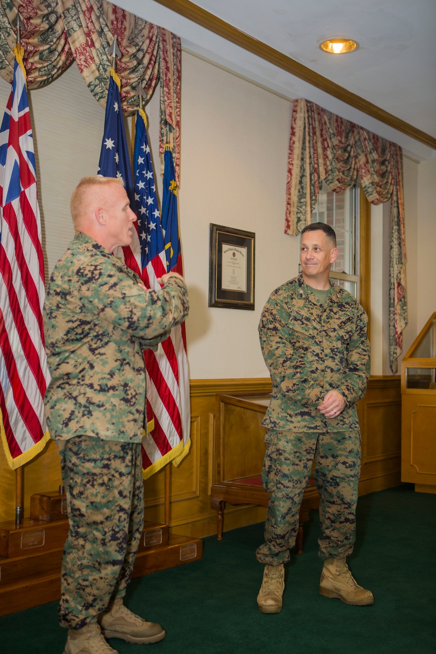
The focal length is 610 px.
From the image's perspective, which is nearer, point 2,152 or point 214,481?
point 2,152

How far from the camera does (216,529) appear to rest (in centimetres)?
404

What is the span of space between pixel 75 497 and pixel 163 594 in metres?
1.11

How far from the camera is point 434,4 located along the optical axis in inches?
139

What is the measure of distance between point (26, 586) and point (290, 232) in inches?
123

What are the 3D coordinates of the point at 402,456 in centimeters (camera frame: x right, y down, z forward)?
(167, 117, 551)

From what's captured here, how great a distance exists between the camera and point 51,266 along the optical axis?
3.21 metres

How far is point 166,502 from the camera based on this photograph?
3.49 meters

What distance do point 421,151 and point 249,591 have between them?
4.83 m

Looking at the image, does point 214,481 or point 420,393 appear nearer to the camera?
point 214,481

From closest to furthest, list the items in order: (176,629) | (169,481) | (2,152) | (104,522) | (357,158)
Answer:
1. (104,522)
2. (176,629)
3. (2,152)
4. (169,481)
5. (357,158)

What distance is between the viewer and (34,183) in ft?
9.62

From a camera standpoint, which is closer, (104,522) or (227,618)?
(104,522)

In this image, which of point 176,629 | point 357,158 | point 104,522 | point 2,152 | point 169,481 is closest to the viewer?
point 104,522

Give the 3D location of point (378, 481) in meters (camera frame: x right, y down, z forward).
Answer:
(1.48, 1.42, 5.59)

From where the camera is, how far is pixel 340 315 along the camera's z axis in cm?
273

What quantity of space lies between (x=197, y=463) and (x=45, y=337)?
2171 millimetres

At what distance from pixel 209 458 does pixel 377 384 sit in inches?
87.4

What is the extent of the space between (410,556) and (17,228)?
110 inches

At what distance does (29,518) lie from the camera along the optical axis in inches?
118

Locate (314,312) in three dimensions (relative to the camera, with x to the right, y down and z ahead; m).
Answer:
(0.43, -0.06, 2.70)

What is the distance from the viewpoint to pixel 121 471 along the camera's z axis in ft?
6.56

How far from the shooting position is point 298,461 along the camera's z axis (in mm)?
2605
